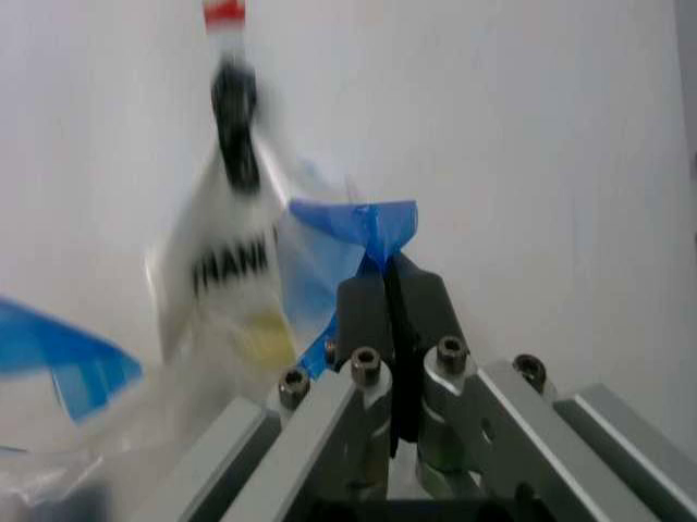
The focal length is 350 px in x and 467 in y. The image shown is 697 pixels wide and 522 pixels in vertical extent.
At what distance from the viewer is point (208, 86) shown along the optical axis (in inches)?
18.90

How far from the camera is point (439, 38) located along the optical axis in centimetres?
41.9

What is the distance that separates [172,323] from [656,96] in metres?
0.588

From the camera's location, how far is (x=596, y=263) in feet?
1.327

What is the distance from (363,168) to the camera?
44.8 cm

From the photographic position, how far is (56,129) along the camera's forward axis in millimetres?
532

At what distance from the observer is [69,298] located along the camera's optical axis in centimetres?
55.2

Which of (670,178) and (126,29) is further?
(126,29)

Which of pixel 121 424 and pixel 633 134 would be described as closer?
pixel 633 134

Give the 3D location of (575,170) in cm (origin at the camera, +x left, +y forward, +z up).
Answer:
(-26.5, 40.1, 8.2)

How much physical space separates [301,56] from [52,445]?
622 mm

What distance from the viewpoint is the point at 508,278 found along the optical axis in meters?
0.424

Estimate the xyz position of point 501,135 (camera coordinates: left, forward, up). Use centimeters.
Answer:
(-18.5, 41.4, 11.5)

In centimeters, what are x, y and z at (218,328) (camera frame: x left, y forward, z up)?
(17.6, 49.0, -6.7)

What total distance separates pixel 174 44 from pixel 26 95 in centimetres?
26.1

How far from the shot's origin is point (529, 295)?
421 mm

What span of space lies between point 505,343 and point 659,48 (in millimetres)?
291

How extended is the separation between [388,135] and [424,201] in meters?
0.076

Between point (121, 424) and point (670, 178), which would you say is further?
point (121, 424)

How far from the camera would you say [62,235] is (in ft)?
1.790

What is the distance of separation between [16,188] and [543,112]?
76.8cm
